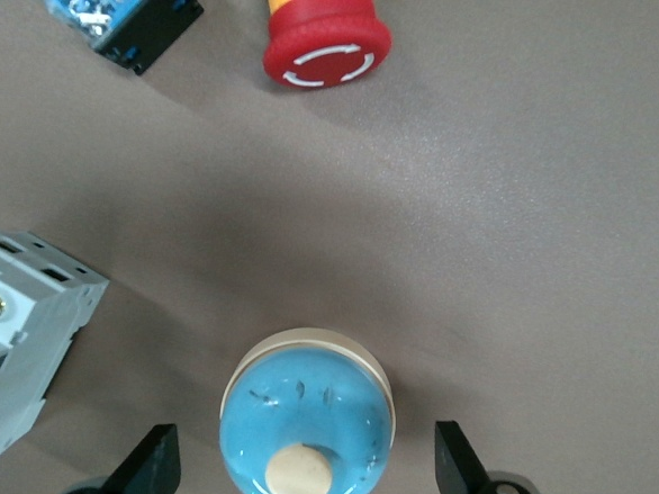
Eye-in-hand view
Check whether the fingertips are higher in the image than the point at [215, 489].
Yes.
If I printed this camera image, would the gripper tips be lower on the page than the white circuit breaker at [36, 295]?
Yes.
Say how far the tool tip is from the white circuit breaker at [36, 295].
Estimated at 0.100 meters.
